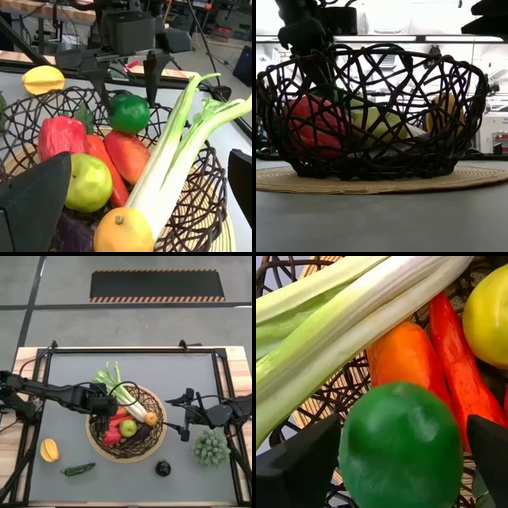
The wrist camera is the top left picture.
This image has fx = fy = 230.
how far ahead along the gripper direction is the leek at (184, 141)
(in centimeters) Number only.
19.6
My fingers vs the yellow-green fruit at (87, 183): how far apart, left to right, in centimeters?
left 6.3
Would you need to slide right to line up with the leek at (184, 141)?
yes
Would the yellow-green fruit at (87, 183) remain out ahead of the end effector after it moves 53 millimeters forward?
yes
